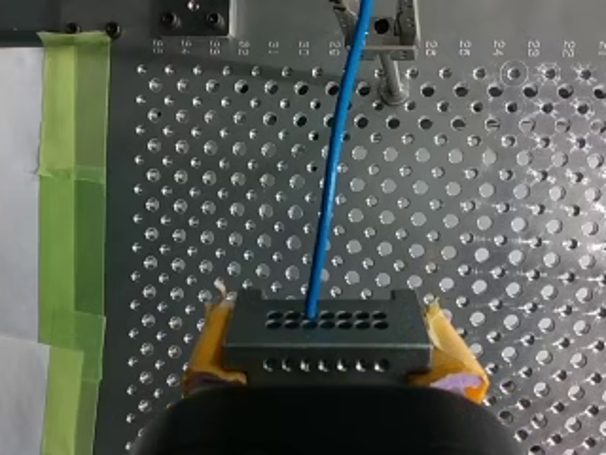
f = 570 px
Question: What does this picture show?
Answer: It shows a blue cable or rod extending from a dark block with holes over a perforated metal surface, with green tape along the left side.

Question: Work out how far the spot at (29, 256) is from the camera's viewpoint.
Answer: 41.4 centimetres

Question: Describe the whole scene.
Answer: A grey metal surface covered in rows of holes fills most of the view, with numbers marked along its top edge. A dark block with holes, with orange material on both sides, sits at the bottom, and a blue cable or rod runs up from it past a metal bracket. Green tape runs down the left side next to a white sheet.

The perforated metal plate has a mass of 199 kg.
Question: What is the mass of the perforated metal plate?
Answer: 199 kg

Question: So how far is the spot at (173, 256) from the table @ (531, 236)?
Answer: 23.3 centimetres

